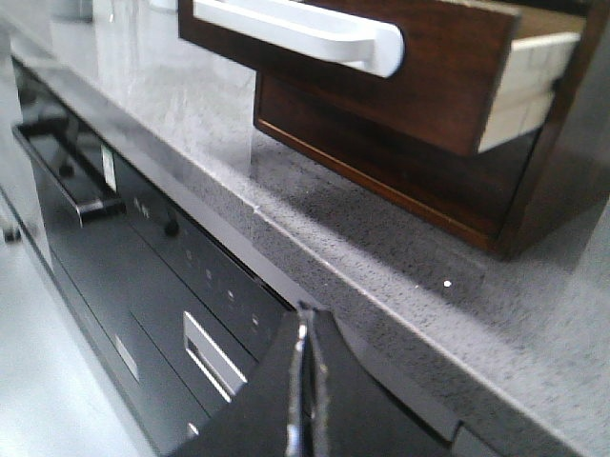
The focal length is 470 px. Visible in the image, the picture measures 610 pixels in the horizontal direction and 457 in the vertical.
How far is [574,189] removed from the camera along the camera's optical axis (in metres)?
0.413

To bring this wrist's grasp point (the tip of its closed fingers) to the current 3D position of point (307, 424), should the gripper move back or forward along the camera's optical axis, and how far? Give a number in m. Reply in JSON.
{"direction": "back", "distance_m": 0.021}

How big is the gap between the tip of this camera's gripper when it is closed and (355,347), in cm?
26.2

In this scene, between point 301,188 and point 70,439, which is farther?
point 70,439

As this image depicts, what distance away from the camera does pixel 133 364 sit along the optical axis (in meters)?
0.969

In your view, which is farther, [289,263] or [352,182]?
[352,182]

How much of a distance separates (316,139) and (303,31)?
0.739 feet

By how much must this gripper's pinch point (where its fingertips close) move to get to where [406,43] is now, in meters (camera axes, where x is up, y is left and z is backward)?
(0.131, -0.054, -0.147)

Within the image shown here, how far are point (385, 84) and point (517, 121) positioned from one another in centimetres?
8.4

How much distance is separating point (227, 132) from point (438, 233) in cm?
28.8

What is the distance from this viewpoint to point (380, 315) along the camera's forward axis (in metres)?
0.321

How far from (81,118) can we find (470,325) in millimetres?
694

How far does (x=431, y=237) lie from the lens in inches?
15.78

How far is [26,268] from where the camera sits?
1.670 m

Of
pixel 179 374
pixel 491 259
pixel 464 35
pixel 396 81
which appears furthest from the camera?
pixel 179 374

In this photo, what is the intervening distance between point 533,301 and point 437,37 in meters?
0.202

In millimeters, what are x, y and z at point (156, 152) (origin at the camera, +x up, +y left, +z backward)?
(78, 179, -552)

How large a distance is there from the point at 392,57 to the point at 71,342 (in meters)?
1.424

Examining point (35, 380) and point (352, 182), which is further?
point (35, 380)

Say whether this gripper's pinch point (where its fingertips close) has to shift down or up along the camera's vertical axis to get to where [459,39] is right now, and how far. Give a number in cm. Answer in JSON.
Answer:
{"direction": "up", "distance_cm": 12.4}

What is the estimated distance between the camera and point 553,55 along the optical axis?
0.925ft

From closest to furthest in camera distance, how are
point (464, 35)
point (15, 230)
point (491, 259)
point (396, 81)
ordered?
1. point (464, 35)
2. point (396, 81)
3. point (491, 259)
4. point (15, 230)

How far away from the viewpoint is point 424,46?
25.6cm

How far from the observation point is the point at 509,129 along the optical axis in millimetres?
287

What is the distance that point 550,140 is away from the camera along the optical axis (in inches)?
12.86

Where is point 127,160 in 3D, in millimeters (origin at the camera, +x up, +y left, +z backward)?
(83, 257, -665)

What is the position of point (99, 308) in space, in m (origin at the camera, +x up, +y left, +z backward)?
(-0.213, 0.494, -1.111)
